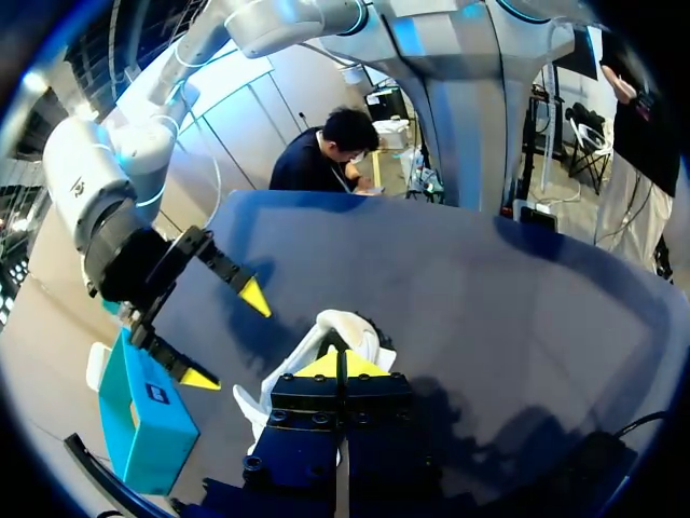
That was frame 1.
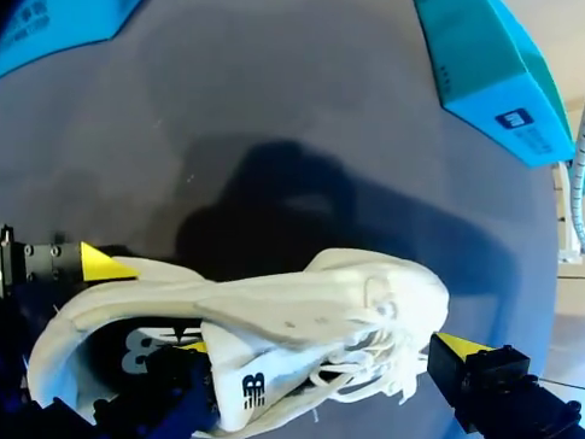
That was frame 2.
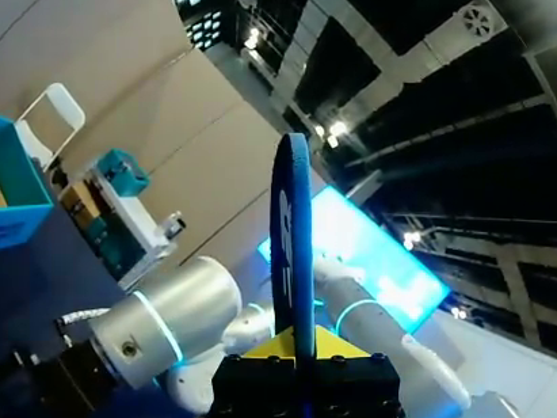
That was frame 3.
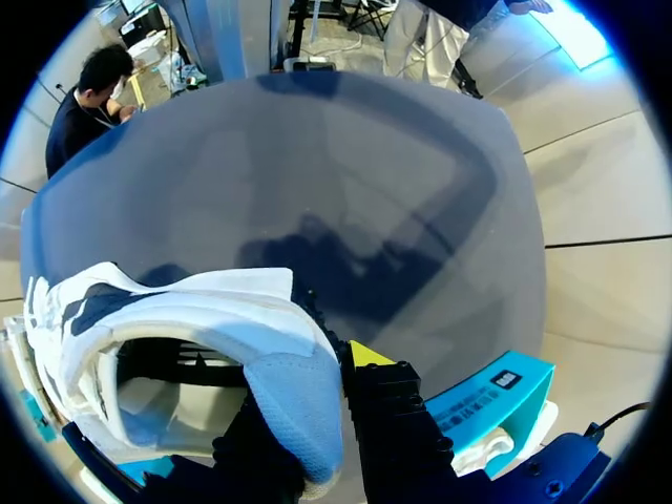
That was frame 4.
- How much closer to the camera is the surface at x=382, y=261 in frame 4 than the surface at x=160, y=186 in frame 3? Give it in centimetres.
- 184 cm.
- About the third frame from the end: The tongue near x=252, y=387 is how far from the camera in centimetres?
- 9 cm.
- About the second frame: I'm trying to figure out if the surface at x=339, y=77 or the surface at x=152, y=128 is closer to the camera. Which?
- The surface at x=152, y=128.
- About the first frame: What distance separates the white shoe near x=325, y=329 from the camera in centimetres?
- 25 cm.
